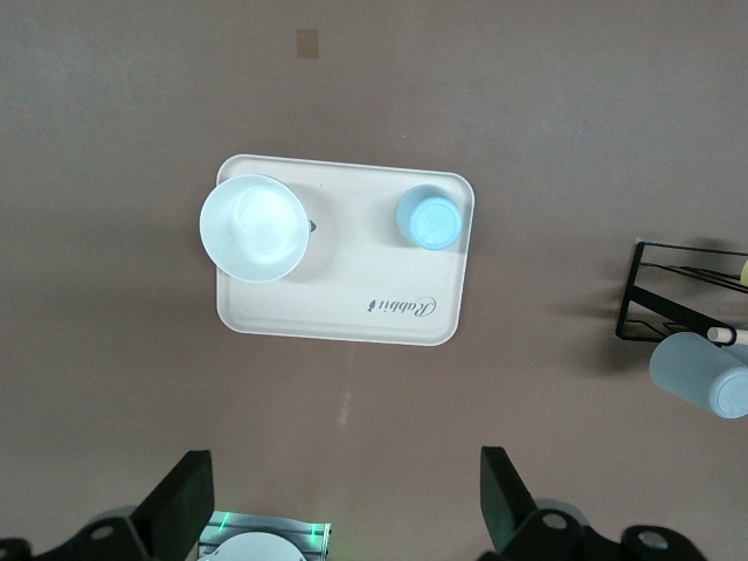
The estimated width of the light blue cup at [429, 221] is 58 millimetres.
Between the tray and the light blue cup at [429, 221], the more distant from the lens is the tray.
